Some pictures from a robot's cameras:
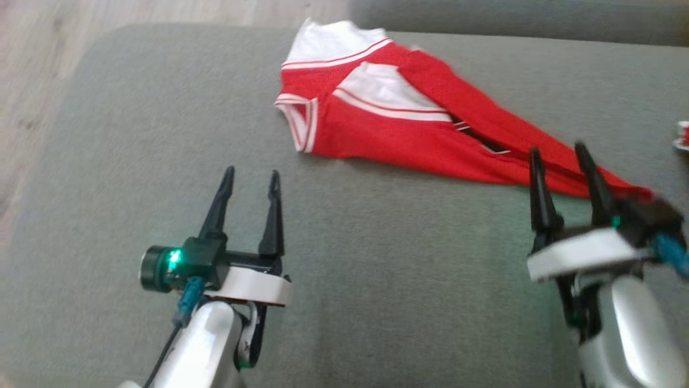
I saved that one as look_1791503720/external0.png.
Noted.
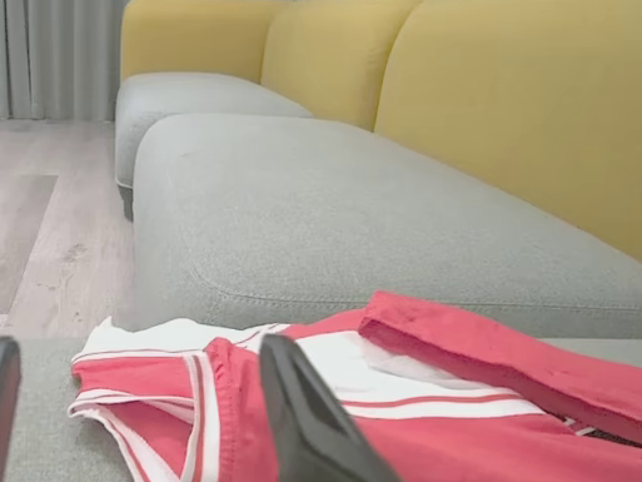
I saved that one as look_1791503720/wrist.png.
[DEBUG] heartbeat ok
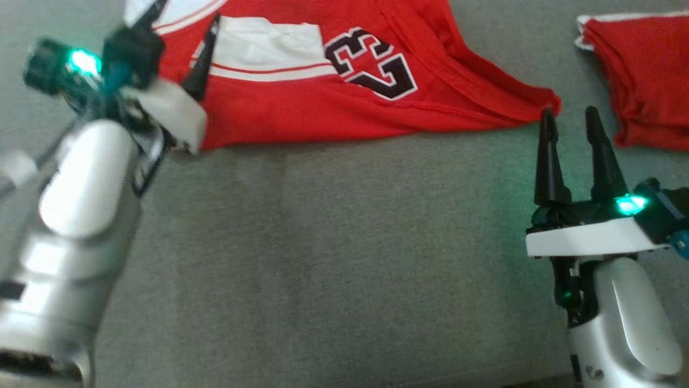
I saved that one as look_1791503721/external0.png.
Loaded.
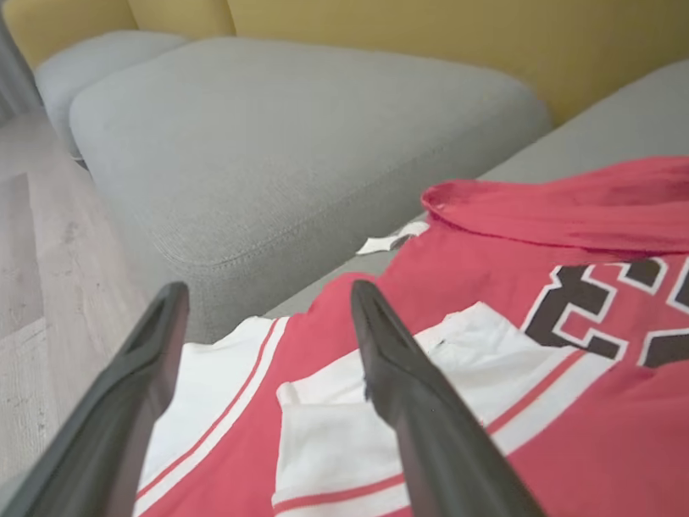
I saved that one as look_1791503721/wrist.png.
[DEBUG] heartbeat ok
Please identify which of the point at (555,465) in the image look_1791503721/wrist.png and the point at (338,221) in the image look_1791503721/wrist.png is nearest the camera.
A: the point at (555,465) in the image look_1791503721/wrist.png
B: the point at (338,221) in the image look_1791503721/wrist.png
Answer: A
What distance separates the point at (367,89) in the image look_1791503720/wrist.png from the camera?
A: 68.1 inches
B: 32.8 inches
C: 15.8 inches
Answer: A
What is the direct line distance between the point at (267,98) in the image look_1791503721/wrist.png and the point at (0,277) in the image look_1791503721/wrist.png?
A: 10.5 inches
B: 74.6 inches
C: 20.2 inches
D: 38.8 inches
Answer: D
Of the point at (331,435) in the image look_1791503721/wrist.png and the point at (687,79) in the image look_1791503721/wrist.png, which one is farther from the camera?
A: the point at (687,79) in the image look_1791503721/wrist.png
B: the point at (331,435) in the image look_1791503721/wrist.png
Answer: A
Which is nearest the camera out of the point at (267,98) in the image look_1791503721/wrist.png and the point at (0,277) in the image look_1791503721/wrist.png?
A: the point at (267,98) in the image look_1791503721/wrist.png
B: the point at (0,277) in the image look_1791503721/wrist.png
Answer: A
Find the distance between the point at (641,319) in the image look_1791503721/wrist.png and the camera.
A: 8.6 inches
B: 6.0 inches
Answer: A
